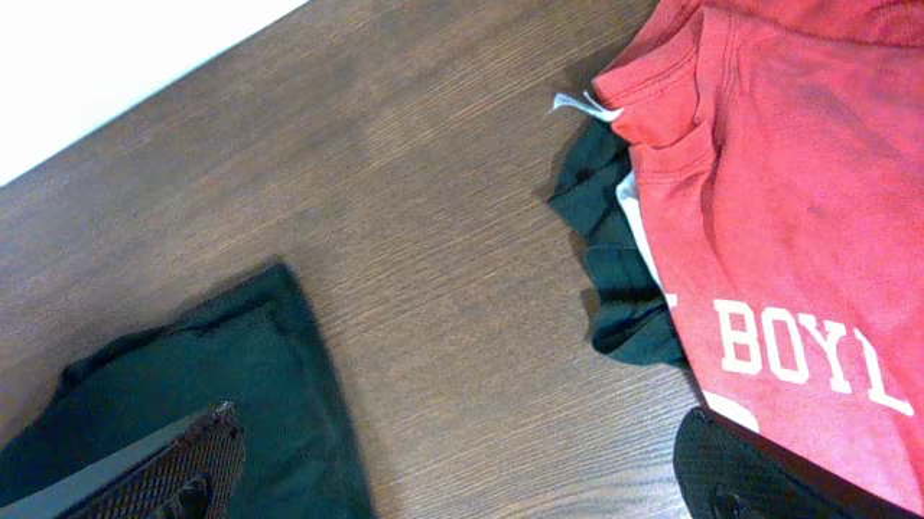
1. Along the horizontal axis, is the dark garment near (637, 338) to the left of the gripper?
no
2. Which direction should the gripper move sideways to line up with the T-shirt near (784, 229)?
right
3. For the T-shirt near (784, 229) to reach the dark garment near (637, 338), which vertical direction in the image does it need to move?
down
